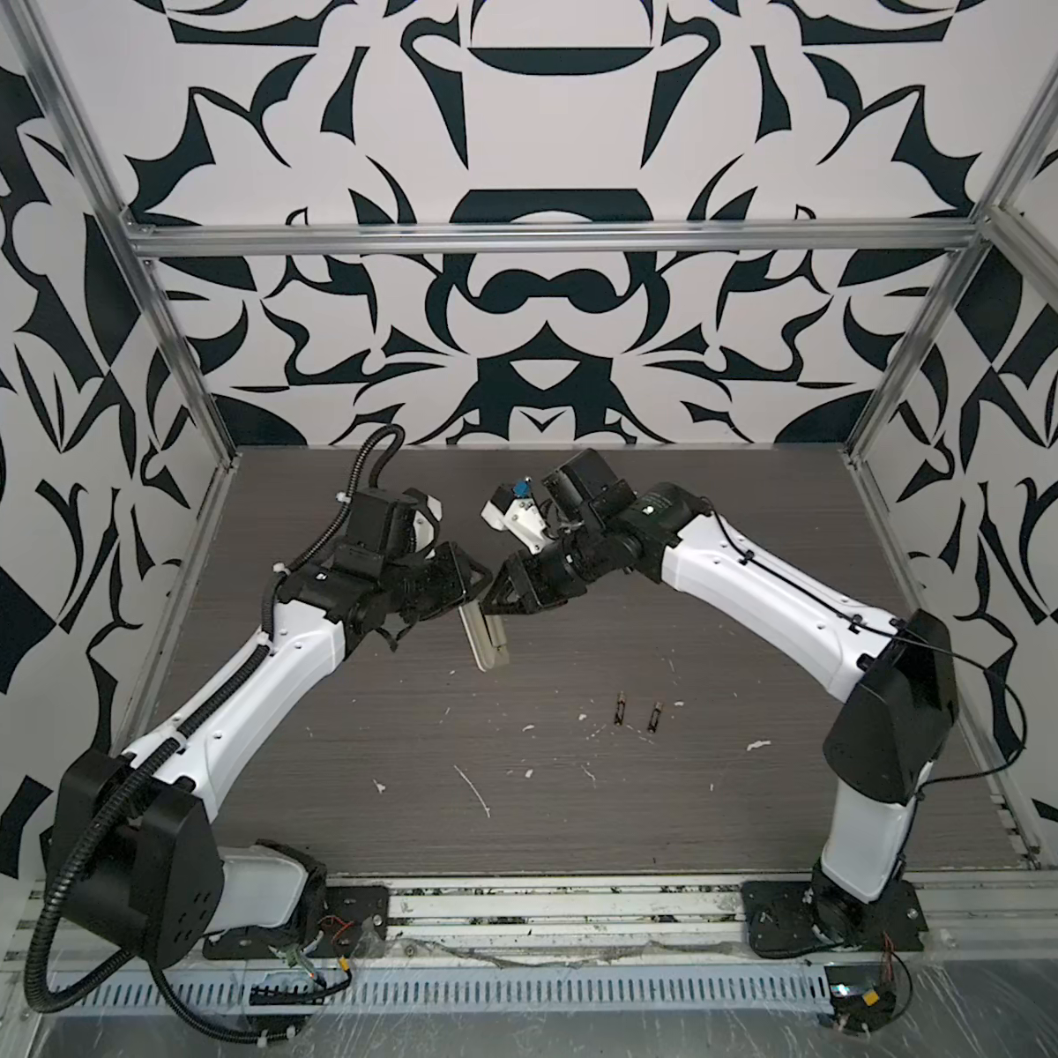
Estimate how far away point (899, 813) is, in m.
0.529
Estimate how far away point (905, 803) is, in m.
0.493
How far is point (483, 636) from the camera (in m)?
0.768
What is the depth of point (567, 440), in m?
1.262
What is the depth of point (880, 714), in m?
0.458
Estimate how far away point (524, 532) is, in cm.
74.1
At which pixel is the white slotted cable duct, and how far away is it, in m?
(201, 995), 0.710 m
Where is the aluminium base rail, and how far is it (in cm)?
(594, 927), 75.0 cm
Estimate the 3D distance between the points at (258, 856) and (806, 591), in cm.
52.6
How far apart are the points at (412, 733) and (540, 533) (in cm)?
36.1
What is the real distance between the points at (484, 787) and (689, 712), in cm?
29.6
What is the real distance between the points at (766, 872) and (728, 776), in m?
0.115
